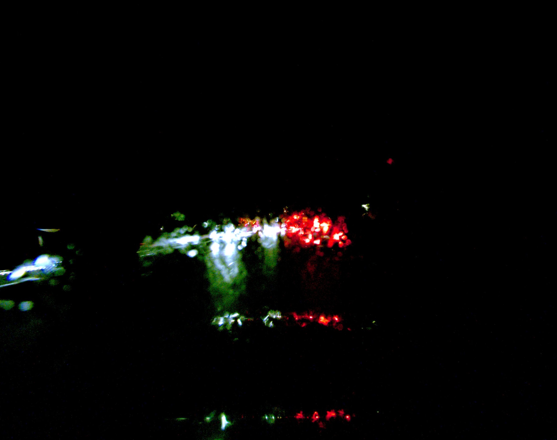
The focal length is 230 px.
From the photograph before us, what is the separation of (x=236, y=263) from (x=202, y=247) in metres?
8.58

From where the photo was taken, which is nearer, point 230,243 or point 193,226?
point 230,243

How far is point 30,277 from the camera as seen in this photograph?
18.3 feet

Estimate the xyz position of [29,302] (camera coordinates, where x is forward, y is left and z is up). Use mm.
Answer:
(5044, 5363, -1753)

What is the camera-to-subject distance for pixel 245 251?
46.4 feet

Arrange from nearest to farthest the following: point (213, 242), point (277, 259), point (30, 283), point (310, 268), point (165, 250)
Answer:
point (30, 283)
point (310, 268)
point (277, 259)
point (165, 250)
point (213, 242)

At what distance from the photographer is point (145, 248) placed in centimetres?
933

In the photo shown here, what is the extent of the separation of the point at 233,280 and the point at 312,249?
6.86 meters

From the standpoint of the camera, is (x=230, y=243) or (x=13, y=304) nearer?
(x=13, y=304)

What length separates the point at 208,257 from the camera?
11924mm

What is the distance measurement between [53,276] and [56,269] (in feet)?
0.57

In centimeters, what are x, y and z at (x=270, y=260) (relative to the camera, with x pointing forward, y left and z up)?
(1052, 34, -185)

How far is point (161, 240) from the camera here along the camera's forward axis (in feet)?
51.6

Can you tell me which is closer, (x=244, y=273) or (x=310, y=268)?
(x=244, y=273)

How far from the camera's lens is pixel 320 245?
41.8 ft

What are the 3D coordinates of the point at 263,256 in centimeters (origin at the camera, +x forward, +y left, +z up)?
(1190, 76, -190)

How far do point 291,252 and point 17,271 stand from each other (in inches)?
436

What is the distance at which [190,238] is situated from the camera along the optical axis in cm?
2034

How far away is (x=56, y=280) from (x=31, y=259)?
703 millimetres

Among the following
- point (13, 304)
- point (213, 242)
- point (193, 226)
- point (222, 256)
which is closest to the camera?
point (13, 304)

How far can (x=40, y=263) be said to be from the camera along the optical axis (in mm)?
5608

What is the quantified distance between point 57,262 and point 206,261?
16.7ft

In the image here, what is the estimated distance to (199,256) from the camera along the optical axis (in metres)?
11.9
